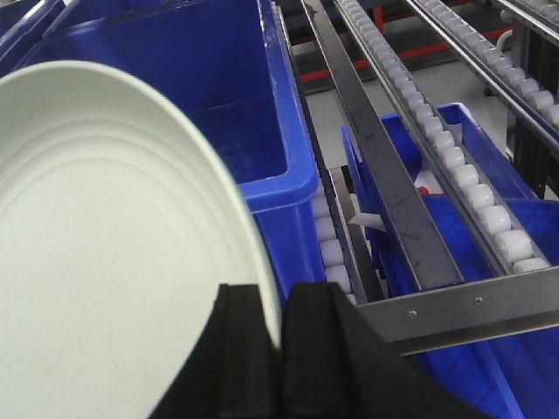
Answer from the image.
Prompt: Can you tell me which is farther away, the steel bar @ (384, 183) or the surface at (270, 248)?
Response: steel bar @ (384, 183)

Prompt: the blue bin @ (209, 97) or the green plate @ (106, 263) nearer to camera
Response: green plate

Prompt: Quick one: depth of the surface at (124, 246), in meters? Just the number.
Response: 0.172

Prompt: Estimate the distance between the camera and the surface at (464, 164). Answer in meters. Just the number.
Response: 0.510

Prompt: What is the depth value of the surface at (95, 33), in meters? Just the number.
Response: 0.635

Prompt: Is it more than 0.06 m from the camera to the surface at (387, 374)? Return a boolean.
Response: true

